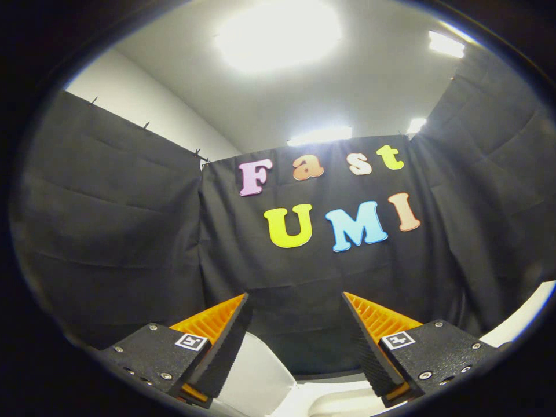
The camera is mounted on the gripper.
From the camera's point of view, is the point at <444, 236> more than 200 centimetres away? No.
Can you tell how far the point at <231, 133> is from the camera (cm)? 254.0
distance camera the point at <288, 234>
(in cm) 115.6
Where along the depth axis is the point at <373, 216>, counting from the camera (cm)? 107.3
